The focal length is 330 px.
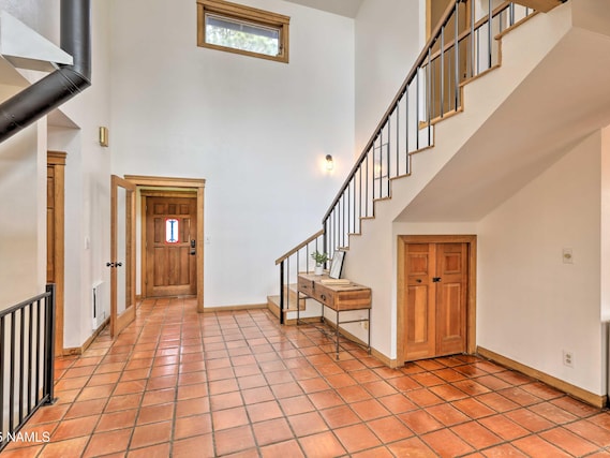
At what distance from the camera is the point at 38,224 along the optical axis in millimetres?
2602

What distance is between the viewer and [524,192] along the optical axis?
10.4 ft

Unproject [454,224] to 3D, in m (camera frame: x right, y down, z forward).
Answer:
(1.60, -0.05, 3.57)

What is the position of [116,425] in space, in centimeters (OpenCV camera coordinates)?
(-133, 138, 235)

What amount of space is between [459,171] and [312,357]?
2.35 metres

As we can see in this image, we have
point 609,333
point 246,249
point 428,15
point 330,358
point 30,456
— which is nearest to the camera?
point 30,456

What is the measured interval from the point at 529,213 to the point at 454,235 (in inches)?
27.9

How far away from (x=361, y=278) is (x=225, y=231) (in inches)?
108

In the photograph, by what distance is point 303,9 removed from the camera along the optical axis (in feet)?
20.1

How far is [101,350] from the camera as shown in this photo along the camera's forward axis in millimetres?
3765

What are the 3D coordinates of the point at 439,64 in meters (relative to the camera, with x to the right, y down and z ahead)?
(1.90, -2.33, 4.70)

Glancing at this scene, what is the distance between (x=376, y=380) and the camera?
3038 mm

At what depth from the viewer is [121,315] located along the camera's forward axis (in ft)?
14.8

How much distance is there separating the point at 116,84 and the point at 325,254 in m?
4.12

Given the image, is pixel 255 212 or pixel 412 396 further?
pixel 255 212

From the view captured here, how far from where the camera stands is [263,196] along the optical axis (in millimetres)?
5836

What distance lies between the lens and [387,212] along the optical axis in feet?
10.9

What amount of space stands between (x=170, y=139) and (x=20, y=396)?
406 centimetres

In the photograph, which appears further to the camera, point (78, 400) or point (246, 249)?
point (246, 249)

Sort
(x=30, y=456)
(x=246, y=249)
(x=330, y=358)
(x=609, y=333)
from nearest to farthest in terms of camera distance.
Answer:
(x=30, y=456) → (x=609, y=333) → (x=330, y=358) → (x=246, y=249)

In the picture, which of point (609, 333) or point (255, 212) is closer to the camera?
point (609, 333)

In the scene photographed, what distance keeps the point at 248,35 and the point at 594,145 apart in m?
5.44

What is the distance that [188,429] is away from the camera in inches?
90.7
